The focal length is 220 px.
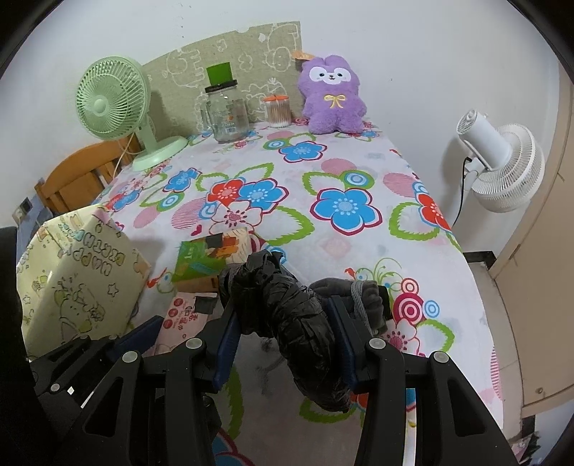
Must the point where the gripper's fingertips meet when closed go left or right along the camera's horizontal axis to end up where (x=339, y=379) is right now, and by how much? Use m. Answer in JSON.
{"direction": "right", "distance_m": 0.023}

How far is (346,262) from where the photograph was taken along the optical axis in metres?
0.194

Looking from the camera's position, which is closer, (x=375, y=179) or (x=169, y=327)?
(x=169, y=327)

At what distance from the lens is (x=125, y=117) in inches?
12.71

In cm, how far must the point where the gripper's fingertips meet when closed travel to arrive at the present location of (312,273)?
6.7

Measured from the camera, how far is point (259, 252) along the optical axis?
0.361 feet

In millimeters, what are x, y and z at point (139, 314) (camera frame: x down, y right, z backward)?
(69, -148, -180)

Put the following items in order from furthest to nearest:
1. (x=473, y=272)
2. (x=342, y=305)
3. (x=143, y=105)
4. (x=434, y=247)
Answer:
(x=473, y=272), (x=143, y=105), (x=434, y=247), (x=342, y=305)

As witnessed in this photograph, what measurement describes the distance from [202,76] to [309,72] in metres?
0.293

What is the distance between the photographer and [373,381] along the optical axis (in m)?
0.061

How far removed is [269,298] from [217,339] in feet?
0.092

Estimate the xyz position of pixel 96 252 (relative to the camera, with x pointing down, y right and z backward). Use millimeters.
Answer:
(5, -162, -138)

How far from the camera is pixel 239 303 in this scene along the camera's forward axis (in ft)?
0.330

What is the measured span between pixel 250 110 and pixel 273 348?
0.584 metres

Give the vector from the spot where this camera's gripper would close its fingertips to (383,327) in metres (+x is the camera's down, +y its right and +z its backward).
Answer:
(0.018, 0.064, -0.001)

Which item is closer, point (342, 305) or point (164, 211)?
point (342, 305)

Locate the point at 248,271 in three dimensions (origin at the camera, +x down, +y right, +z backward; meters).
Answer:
(0.012, -0.017, -0.100)

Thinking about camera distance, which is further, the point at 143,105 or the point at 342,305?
the point at 143,105

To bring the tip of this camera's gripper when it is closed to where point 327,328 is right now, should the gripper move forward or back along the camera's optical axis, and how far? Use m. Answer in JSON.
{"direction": "back", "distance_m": 0.041}

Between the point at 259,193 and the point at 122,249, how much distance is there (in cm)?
18.2

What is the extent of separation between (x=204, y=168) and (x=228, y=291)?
329 mm

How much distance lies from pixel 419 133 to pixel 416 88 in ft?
0.473

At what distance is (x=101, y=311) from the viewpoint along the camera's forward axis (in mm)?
137

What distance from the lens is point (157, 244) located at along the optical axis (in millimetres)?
246

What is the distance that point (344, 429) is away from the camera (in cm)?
10.3

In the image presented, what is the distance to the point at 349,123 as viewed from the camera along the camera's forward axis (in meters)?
0.390

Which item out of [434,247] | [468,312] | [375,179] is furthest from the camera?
[375,179]
